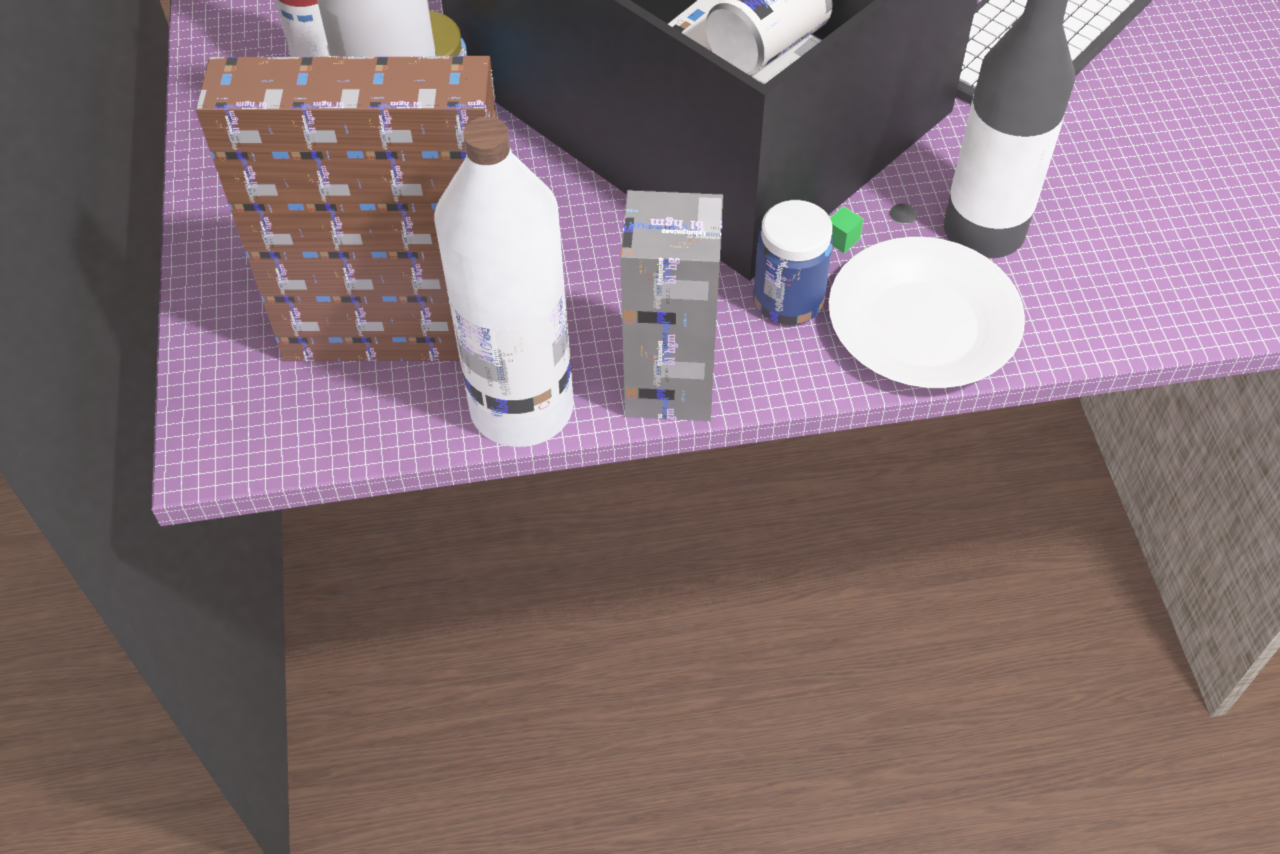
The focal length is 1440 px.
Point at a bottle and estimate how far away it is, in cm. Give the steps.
Position in the image: (506, 290)
Opposite edges: (447, 286), (562, 277)
Span in pixels = sqrt((562 - 447)^2 + (286 - 277)^2) = 115 px
Physical span ≈ 8.4 cm
Depth = focal length * physical span / span in pixels = 1440 * 8.4 / 115 = 105.2 cm
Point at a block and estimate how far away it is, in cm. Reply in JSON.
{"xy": [845, 229], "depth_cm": 128.6}
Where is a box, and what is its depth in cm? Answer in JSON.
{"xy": [345, 193], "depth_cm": 107.0}
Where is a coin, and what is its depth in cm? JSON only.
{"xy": [903, 214], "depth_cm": 133.0}
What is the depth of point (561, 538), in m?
2.114
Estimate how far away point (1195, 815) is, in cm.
187.0
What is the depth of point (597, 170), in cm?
136.1
